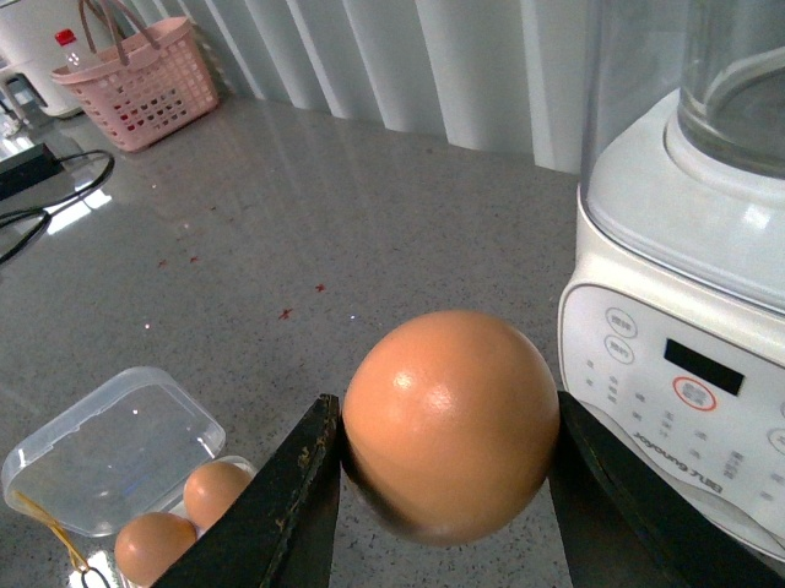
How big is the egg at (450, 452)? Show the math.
True span ≈ 4.2 cm
Edge pixels: (450, 310), (450, 544)
Apparent span = 544 - 310 = 234 px
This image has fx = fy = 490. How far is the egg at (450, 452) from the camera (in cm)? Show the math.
Depth = focal length * true span / apparent span = 490 * 4.2 / 234 = 8.8 cm
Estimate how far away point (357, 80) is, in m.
0.733
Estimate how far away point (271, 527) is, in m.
0.063
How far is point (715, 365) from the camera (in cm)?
18.4
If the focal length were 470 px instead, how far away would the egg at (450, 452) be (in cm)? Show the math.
Depth = focal length * true span / apparent span = 470 * 4.2 / 234 = 8.4 cm
